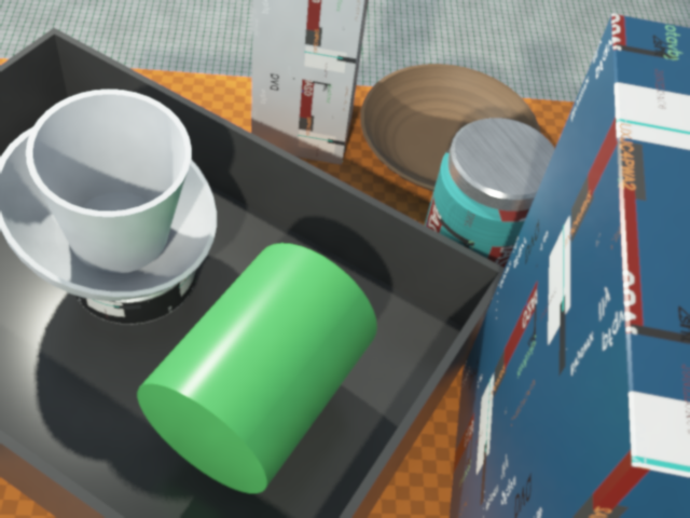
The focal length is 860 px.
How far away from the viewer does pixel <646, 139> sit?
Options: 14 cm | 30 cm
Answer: 30 cm
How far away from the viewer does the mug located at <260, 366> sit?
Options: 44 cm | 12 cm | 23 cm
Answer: 44 cm
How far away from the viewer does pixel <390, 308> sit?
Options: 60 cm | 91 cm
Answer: 60 cm
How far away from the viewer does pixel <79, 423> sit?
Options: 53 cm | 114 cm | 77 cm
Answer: 53 cm
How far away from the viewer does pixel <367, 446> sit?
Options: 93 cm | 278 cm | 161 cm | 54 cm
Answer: 54 cm
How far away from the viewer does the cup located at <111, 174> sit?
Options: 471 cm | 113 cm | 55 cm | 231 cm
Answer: 55 cm
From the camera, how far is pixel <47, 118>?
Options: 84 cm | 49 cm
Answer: 49 cm
